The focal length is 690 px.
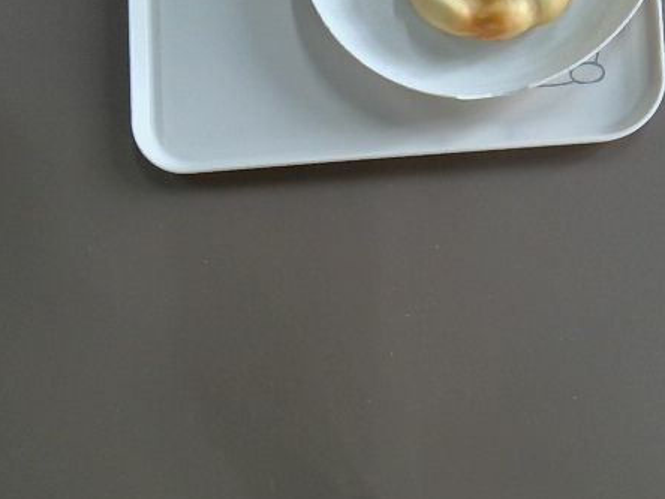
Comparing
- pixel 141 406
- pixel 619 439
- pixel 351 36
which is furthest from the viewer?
pixel 141 406

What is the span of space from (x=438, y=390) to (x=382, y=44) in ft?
0.662

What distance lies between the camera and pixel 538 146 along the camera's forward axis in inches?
15.05

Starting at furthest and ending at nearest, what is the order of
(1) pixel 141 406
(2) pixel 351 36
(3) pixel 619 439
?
(1) pixel 141 406 > (2) pixel 351 36 > (3) pixel 619 439

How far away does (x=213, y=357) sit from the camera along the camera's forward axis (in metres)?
0.417

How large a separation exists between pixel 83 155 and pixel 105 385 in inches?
5.72

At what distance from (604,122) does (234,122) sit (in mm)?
214

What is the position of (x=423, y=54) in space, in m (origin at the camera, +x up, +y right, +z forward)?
(0.112, 0.052, 0.401)

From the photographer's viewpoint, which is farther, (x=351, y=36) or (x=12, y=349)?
(x=12, y=349)

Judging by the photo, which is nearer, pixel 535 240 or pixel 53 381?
pixel 535 240

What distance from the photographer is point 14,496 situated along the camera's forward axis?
436 mm

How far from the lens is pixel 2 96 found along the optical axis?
461 mm

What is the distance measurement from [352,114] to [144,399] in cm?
21.3

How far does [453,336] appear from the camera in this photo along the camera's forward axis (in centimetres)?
39.0

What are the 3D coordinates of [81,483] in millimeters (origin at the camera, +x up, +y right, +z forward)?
(-144, -155, 427)

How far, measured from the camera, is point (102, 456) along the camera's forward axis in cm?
42.6

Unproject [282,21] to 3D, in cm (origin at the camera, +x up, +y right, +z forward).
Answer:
(13.7, -3.0, 42.4)

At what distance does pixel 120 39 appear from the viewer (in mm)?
447

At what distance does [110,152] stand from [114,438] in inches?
6.99

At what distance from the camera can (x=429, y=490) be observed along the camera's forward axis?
38.5 centimetres

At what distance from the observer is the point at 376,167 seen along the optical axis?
1.337 ft

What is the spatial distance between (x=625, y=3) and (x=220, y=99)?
0.235 metres
